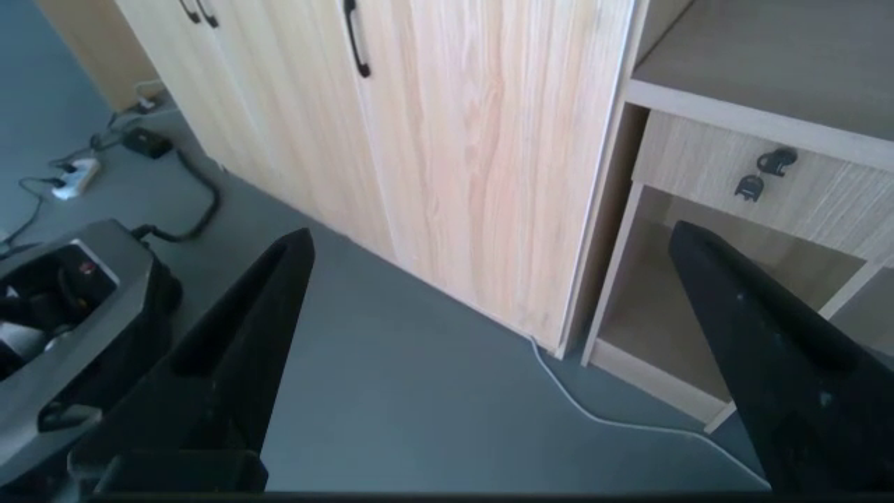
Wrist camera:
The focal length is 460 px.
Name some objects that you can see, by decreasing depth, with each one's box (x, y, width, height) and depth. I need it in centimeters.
- black power adapter: [122, 127, 51, 32]; 141.2 cm
- white power strip: [52, 158, 49, 42]; 135.3 cm
- light wooden cabinet: [117, 0, 162, 193]; 100.5 cm
- gray plastic machine: [0, 221, 182, 272]; 93.8 cm
- light wooden cabinet: [358, 0, 273, 349]; 65.7 cm
- small key: [735, 175, 29, 26]; 51.4 cm
- wooden desk with drawer: [584, 0, 310, 432]; 46.4 cm

